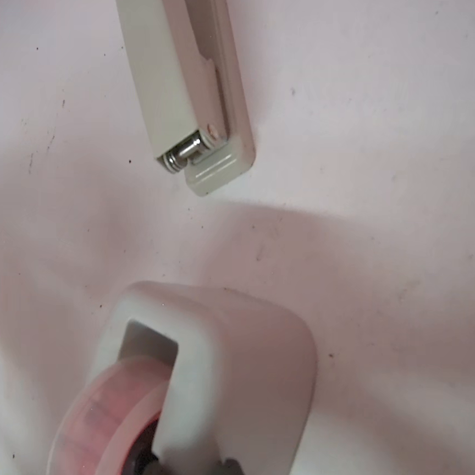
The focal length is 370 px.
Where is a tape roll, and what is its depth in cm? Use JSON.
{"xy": [103, 426], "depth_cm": 10.8}
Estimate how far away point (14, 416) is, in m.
0.242
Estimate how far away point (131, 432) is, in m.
0.107
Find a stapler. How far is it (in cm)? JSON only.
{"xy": [177, 68], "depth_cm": 14.2}
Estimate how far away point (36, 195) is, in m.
0.280
